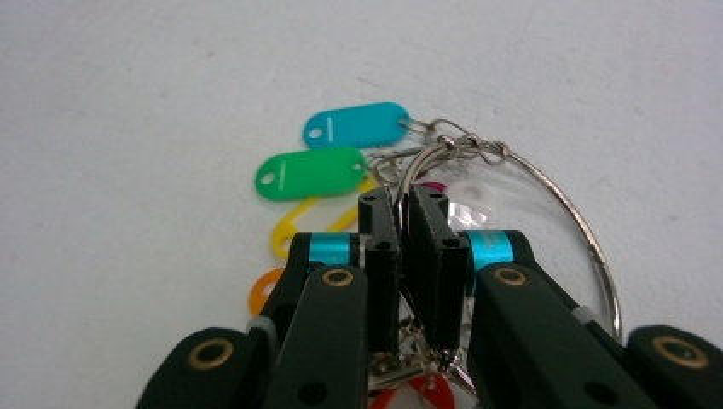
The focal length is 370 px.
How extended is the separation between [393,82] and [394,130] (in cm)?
3.0

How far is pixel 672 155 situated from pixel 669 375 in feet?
0.456

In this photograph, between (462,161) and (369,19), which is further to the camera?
(369,19)

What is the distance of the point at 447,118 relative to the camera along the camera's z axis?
0.166 m

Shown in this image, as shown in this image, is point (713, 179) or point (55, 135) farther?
point (55, 135)

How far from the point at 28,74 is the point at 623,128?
0.295 metres

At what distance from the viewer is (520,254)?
0.264 ft

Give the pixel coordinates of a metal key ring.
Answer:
[578,222]

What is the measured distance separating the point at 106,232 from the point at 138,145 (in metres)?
0.043

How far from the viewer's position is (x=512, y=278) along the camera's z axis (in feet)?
0.234

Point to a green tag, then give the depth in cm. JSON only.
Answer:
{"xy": [311, 172], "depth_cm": 15.3}

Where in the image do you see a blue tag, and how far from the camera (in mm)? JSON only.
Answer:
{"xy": [357, 125], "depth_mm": 166}

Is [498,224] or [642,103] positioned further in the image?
[642,103]

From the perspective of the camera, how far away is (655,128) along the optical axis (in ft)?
0.512

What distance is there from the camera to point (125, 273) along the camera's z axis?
142 mm

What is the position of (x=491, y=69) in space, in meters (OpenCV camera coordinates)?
(0.063, -0.065, 0.177)

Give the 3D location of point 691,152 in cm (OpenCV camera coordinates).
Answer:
(13.4, -2.1, 14.9)

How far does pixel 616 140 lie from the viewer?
0.507ft

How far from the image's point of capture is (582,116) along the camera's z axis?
161mm

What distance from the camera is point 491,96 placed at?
0.170 m
